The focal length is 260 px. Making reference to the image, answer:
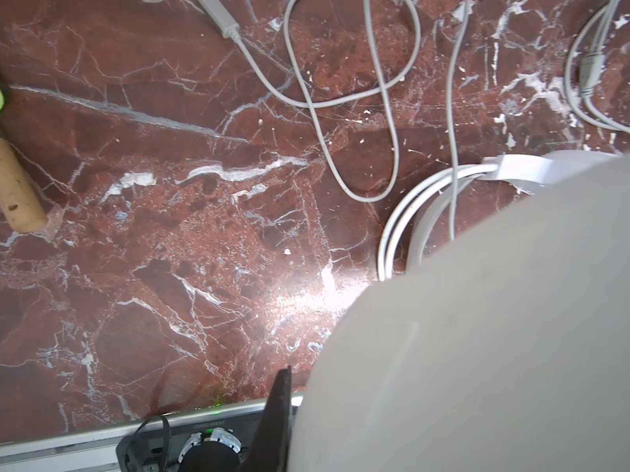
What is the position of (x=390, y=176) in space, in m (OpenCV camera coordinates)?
(0.075, -0.056, 0.268)

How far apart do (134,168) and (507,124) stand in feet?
1.20

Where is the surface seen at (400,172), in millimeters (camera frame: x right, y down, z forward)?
(85, -59, 268)

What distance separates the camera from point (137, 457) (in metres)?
0.28

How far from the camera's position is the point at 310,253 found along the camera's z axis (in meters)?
0.27

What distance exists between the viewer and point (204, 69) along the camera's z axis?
0.773ft

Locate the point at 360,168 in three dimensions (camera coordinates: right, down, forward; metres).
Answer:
(0.045, -0.062, 0.264)

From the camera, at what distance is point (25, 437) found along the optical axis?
275 millimetres

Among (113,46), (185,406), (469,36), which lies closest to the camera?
(113,46)

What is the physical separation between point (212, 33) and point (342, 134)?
14.3 cm

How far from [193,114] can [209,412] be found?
0.29 m

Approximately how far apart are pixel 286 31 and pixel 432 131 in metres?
0.16

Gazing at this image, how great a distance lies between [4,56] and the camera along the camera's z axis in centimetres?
21.8

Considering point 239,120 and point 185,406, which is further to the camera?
point 185,406

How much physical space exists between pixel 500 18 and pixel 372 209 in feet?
0.66

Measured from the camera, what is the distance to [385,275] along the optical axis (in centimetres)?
27.9

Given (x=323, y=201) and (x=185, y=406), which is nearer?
(x=323, y=201)

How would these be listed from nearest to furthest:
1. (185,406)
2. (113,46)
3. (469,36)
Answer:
(113,46)
(469,36)
(185,406)

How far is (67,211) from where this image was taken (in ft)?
0.80

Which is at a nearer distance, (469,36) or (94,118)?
(94,118)

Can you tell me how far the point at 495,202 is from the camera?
11.12 inches

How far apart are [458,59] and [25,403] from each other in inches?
21.58

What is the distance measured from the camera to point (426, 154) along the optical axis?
268mm
